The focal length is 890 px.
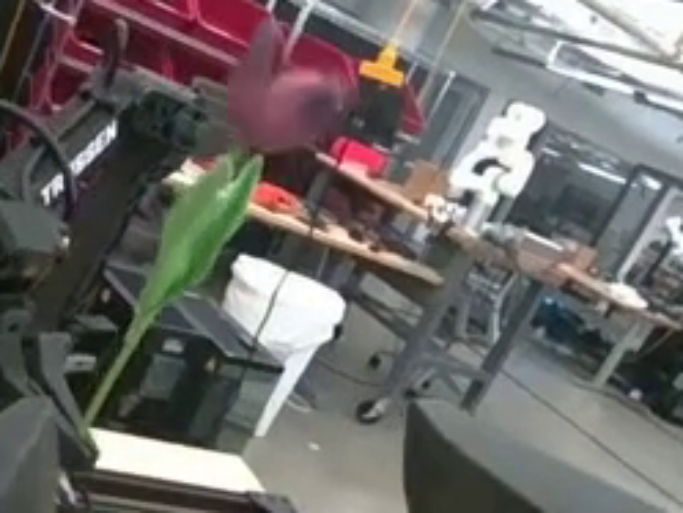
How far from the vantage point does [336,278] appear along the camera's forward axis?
434.6 centimetres

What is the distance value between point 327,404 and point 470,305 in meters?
0.993

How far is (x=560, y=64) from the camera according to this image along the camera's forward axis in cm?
596.1

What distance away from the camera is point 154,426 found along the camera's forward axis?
254.5 centimetres

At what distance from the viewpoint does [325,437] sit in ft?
12.438

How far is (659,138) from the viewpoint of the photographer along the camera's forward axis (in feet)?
19.810

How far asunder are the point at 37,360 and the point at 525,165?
3769 mm

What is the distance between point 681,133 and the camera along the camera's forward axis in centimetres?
601.7

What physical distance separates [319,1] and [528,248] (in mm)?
1866

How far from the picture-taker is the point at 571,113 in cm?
600.3

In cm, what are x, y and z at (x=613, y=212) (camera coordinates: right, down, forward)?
(162.2, -26.6, 599.0)

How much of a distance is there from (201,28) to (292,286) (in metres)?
1.818

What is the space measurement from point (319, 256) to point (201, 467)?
3.130 m

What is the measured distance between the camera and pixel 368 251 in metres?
4.010

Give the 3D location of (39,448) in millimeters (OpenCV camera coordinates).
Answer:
(-32, 20, 89)

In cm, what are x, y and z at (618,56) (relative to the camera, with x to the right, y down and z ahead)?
(163.0, -121.9, 592.6)

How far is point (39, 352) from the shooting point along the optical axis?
0.448 m

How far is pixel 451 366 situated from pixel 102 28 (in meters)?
2.368
